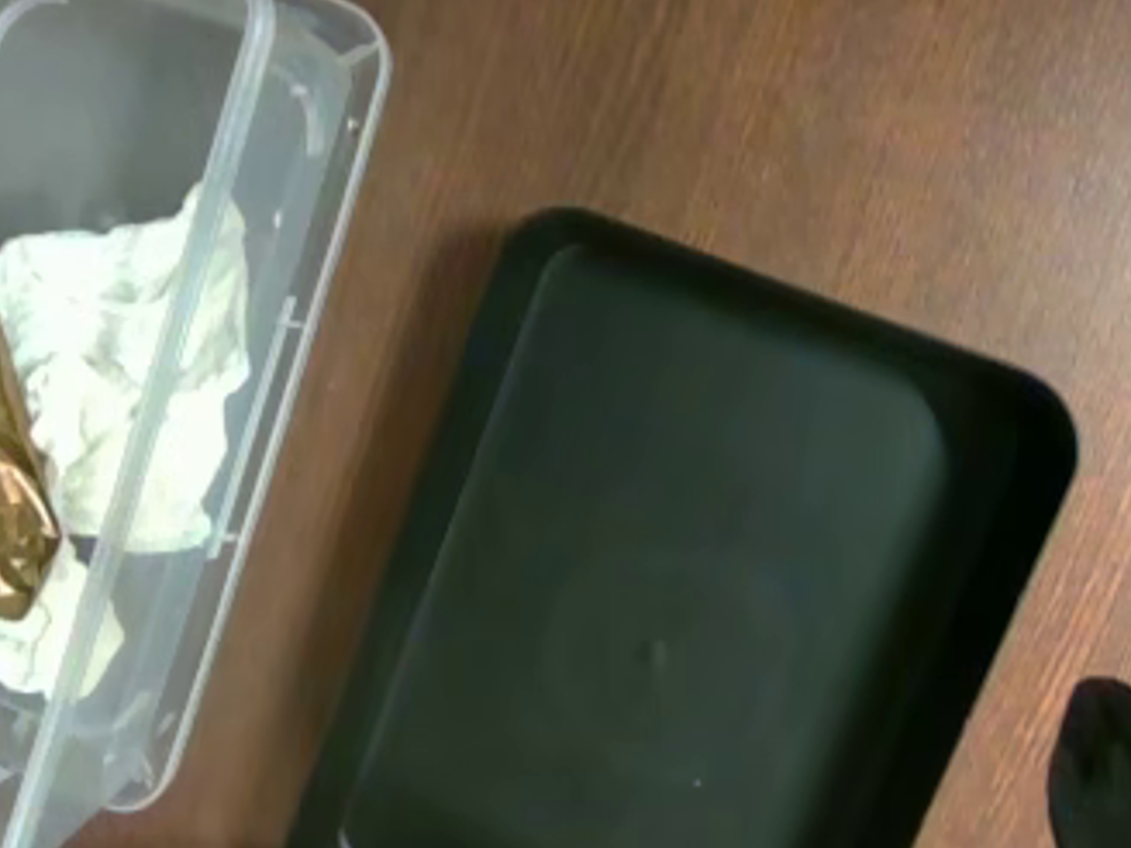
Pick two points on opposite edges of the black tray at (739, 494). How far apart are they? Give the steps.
True span ≈ 19.9 cm
Edge pixels: (394, 558), (945, 756)
Span in pixels = √((945 - 394)² + (756 - 558)²) = 585 px
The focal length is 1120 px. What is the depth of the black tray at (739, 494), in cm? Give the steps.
Distance from the camera = focal length · true span / span in pixels = 1120 · 19.9 / 585 = 38.1 cm
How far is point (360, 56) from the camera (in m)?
0.409
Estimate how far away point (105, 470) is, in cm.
40.9
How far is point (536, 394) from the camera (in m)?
0.399
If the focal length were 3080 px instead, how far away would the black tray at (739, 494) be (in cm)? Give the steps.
Distance from the camera = focal length · true span / span in pixels = 3080 · 19.9 / 585 = 104.8 cm
